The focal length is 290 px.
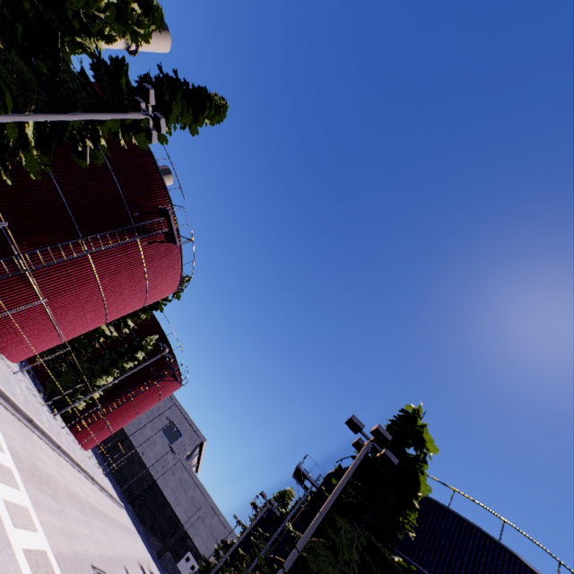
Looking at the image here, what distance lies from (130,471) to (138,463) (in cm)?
167

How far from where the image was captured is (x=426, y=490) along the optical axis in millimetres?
11883

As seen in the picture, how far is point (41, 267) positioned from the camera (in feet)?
53.9

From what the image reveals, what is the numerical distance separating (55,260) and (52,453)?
11103 millimetres

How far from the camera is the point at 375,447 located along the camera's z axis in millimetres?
12133

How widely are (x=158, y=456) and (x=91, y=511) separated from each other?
44561 mm

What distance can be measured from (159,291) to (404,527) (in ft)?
73.2

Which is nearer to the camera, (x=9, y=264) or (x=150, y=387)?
(x=9, y=264)

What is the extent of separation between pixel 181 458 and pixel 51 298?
51.1 m

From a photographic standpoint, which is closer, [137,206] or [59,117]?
[59,117]

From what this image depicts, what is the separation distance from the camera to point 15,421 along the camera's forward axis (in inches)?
511

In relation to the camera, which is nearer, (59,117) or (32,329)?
(59,117)

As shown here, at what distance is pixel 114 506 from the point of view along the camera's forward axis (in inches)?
1236

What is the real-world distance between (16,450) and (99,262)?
11.1 meters

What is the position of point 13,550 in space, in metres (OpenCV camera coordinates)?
(-6.39, 6.14, 6.70)

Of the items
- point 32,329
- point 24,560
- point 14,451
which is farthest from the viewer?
point 32,329

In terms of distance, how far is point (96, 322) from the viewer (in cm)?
2205

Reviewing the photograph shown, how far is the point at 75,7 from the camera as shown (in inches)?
492

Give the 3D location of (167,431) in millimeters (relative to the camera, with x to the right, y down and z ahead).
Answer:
(-24810, 30013, 59469)

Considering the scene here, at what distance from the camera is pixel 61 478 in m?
15.2

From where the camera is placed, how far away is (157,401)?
126ft

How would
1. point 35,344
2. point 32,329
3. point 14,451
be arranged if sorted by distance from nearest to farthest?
point 14,451
point 32,329
point 35,344

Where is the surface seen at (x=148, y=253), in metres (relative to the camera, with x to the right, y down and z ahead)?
(-10.06, -2.44, 20.83)
